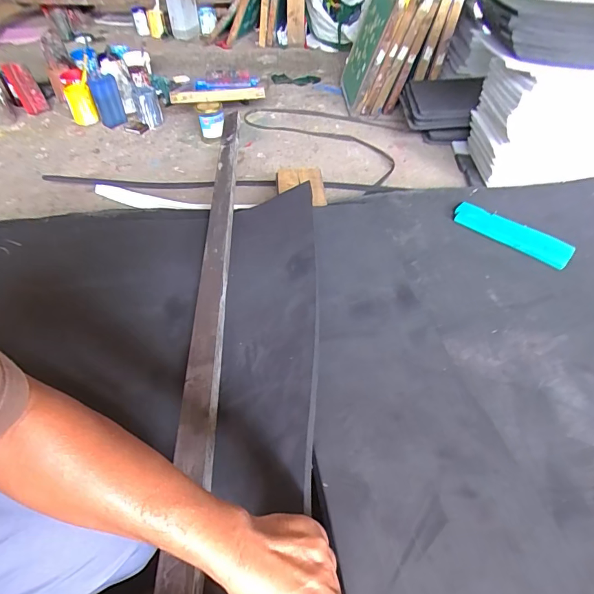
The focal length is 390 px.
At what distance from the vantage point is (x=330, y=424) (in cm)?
54.4

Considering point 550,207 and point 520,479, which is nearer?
point 520,479

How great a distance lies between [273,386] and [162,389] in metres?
0.23

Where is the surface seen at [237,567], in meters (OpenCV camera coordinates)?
(-0.052, 0.235, 0.338)

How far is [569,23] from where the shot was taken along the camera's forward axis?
33.76 inches

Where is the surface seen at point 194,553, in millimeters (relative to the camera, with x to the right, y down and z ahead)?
(-89, 222, 338)

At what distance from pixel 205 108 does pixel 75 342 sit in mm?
1015

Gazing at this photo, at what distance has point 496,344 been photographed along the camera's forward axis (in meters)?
0.75

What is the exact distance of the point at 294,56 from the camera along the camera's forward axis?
1726 millimetres

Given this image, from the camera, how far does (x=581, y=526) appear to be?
550 mm

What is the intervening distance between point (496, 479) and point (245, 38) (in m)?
1.93

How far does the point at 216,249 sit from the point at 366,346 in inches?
15.37

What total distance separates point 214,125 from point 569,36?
3.464 ft

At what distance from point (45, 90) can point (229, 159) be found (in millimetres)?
1064

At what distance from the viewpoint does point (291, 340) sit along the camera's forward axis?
621mm

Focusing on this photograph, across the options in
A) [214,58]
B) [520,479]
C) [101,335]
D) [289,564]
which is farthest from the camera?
[214,58]

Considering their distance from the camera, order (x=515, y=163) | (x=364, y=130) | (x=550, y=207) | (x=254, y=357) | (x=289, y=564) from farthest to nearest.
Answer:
(x=364, y=130) > (x=515, y=163) > (x=550, y=207) > (x=254, y=357) > (x=289, y=564)

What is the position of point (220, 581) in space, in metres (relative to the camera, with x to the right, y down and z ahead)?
(-0.067, 0.248, 0.339)

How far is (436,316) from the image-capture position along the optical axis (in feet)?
2.61

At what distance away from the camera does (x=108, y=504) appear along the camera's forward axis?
33.6 centimetres

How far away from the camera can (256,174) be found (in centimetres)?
136.3

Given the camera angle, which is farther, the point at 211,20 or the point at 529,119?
the point at 211,20

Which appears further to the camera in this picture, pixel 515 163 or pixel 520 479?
pixel 515 163
